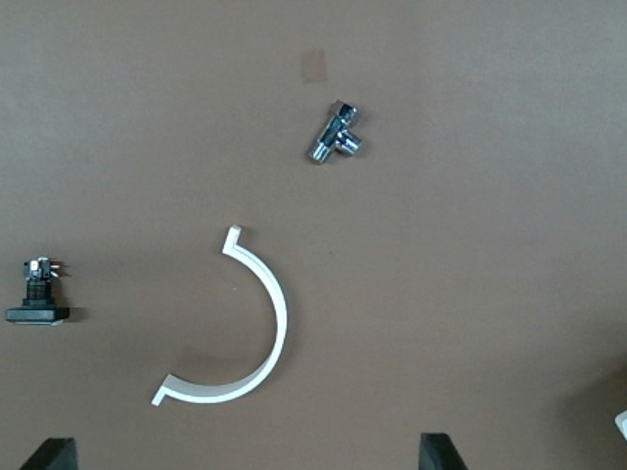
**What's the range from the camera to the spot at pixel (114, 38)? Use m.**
around 0.529 metres

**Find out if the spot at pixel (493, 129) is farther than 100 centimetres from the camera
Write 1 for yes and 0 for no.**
0

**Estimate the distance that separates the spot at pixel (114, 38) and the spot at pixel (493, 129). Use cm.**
around 36.0 centimetres

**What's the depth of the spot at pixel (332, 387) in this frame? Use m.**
around 0.571 metres

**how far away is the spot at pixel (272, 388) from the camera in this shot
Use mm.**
around 573 millimetres

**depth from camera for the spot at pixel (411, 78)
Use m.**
around 0.527 metres

